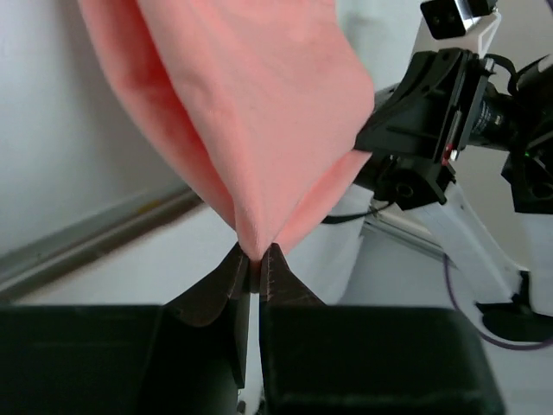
**Question:** what's the real distance the spot at column 472, row 162 to the spot at column 28, row 101
Report lengths in cm. A rough figure will do. Write numbers in words.
**Answer:** seventy-four centimetres

**Question:** Along the viewing direction, how far away is the spot at column 305, row 384? Report lengths in cm. A rough figure will do. Write numbers in words.
**Answer:** three centimetres

**Question:** closer to camera: the spot at column 99, row 184 or the spot at column 519, row 81?
**Answer:** the spot at column 99, row 184

**Question:** How far does the camera sit from the spot at column 537, row 261? Report lengths in cm. A rough figure will do. Write numbers in words.
**Answer:** forty centimetres

**Question:** What's the camera depth reading for the spot at column 472, row 162? Report lengths in cm. A rough figure will do. Write numbers in words.
**Answer:** sixty-eight centimetres

**Question:** How far back from the spot at column 28, row 101 is the spot at column 504, row 228 along the optical axis? Report lengths in cm. A rough figure will do. Write numbers in words.
**Answer:** fifty-two centimetres

